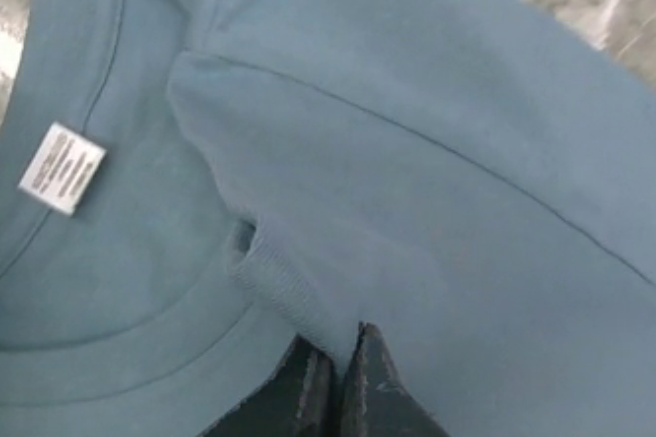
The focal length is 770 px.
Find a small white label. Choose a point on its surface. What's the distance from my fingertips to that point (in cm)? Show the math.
Where the fingertips would meet: at (348, 339), depth ≈ 14.9 cm
Small white label: at (60, 172), depth ≈ 25.6 cm
Ahead = object depth - fingertip depth = 25.6 - 14.9 = 10.7 cm
Right of the fingertips ≈ -10.1 cm
Down from the fingertips ≈ -4.3 cm
Distance = √(ahead² + right² + down²) = √(10.7² + (-10.1)² + (-4.3)²) = 15.3 cm
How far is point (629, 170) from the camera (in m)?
0.274
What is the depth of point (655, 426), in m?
0.274
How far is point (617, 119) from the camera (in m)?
0.277
